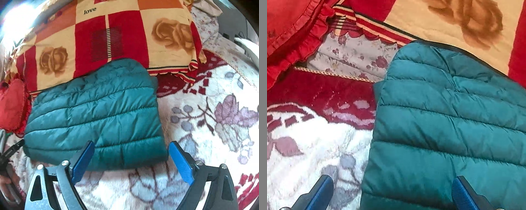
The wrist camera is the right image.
Work out how far point (357, 145) is from the camera's viewpoint.

Around 20.7 centimeters

Work out how far point (482, 173) is from the camera's viewpoint.

Around 11.7 centimeters

Work out how far point (304, 66) is from the camera's viewpoint.

Around 33.3 centimeters

Work out how far point (281, 196) is from the camera's viewpoint.

Around 13.3 centimeters

Work out how far point (391, 149) is from the camera's viewpoint.

Around 13.4 centimeters

